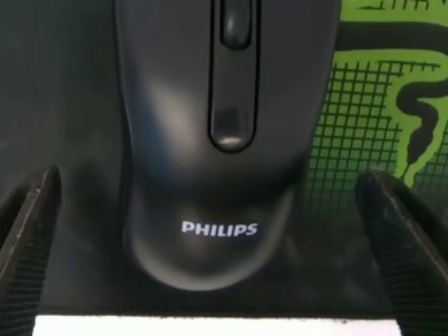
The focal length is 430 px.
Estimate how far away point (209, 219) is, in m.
0.110
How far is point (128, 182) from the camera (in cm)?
11.9
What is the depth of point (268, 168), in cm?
10.5
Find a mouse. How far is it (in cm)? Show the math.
Location: (224, 105)
Edges: (125, 124), (317, 124)
Apparent size = 317 - 125 = 192 px
True size ≈ 4.7 cm
Depth = focal length × true size / apparent size = 430 × 4.7 / 192 = 10.5 cm
